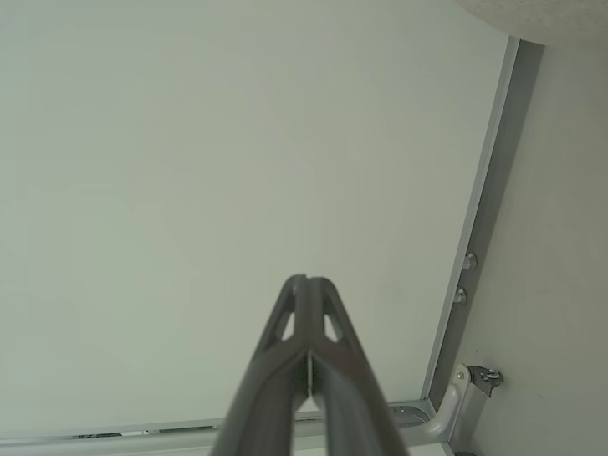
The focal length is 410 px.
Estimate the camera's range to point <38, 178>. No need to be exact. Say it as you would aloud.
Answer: Sixty-five centimetres.
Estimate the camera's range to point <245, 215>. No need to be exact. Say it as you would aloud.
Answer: Seventy-four centimetres.
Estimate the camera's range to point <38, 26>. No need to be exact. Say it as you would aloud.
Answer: Fifty-seven centimetres.
